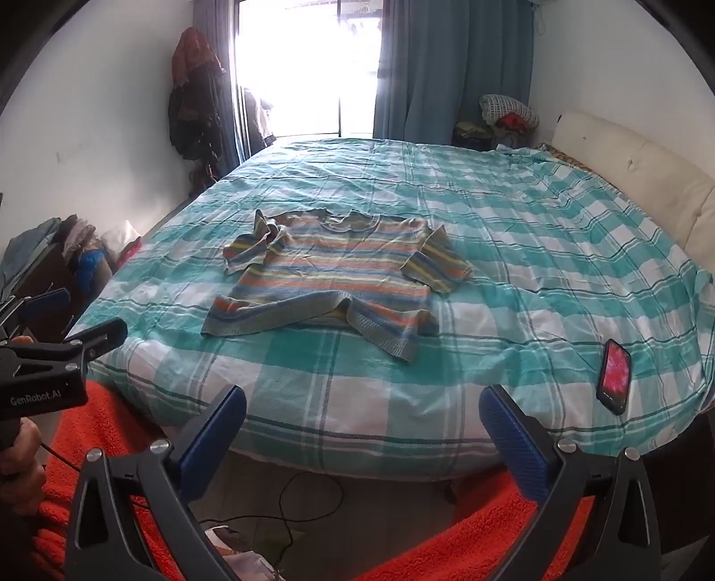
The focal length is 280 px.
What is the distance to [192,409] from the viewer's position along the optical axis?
316 mm

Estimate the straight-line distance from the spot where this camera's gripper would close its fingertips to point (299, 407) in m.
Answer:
0.223

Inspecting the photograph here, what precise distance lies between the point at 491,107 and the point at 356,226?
203.2cm

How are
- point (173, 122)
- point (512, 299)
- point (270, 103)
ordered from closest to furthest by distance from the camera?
point (512, 299) → point (173, 122) → point (270, 103)

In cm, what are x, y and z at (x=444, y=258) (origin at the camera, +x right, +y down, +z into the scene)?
(17.2, -9.9, 54.0)

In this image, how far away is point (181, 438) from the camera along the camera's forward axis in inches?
2.87

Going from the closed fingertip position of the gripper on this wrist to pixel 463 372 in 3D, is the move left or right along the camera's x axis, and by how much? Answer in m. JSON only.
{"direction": "right", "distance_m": 0.140}

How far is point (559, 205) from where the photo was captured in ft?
2.697

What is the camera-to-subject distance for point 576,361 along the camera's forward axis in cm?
35.0

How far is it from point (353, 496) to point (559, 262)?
82.4cm

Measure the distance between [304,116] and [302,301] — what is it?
3221 mm

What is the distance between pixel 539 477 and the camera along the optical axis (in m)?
0.061

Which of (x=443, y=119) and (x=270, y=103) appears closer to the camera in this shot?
(x=443, y=119)

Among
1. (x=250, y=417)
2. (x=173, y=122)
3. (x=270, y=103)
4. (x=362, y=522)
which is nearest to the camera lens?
(x=250, y=417)

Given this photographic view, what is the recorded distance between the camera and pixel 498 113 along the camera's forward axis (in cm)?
160.2

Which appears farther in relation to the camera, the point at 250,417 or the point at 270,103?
the point at 270,103

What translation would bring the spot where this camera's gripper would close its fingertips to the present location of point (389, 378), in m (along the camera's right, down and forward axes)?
(0.036, 0.055, 0.216)

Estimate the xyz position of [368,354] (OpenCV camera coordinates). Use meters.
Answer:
(0.012, 0.065, 0.372)

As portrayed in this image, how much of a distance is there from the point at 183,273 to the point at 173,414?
0.335 meters

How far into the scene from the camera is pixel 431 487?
24.72 inches

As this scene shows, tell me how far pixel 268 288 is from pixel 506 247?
1.863 ft

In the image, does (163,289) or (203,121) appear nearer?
(163,289)

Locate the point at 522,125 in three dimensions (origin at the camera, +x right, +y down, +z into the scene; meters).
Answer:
(1.321, -1.477, 1.585)

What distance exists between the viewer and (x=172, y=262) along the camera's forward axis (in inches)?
22.21

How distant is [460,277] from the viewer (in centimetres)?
51.3

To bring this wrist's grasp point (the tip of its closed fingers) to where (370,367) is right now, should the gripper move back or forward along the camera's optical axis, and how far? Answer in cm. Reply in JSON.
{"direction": "forward", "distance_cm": 22.9}

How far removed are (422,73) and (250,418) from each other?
249.3cm
